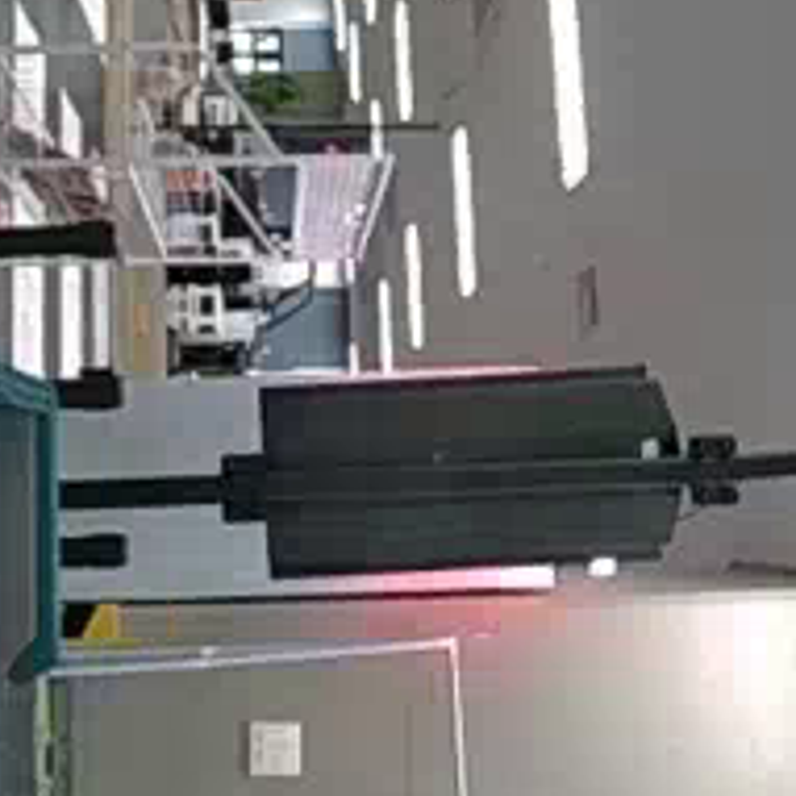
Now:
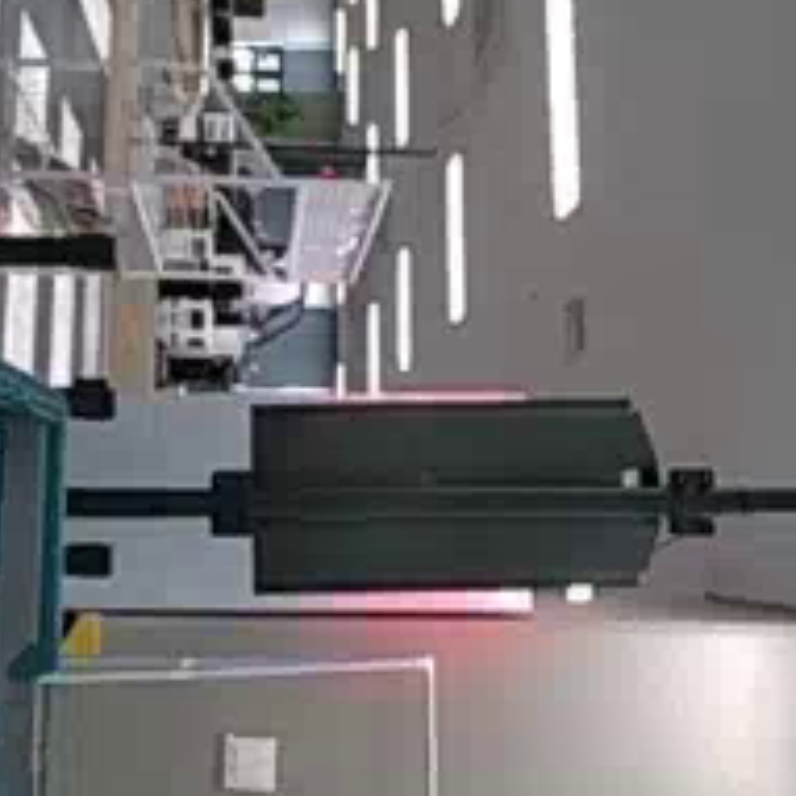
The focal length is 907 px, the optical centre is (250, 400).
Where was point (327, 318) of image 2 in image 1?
[337, 298]
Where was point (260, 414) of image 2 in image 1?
[267, 397]
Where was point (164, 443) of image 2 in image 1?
[172, 430]
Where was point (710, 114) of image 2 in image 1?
[719, 73]
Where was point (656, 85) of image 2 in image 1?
[662, 46]
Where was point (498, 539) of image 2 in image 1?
[516, 515]
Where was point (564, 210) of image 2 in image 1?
[573, 179]
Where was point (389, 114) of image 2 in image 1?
[391, 89]
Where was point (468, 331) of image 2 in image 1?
[481, 305]
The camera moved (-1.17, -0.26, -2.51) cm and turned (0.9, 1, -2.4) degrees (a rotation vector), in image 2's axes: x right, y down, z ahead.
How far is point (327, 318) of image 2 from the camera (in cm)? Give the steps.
In image 1: (337, 298)
Lens distortion: small
Corrected for the turn = (337, 298) rotated by (-0.9, -1, 2.4) degrees = (325, 316)
Shift in x = 325 − 327 = -2 px, too small to triangulate
Depth by eye ≈ 586.9 cm
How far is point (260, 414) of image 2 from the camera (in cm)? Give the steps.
In image 1: (267, 397)
Lens distortion: small
Corrected for the turn = (267, 397) rotated by (-0.9, -1, 2.4) degrees = (251, 412)
Shift in x = 251 − 260 = -9 px, too small to triangulate
Depth by eye ≈ 163.6 cm
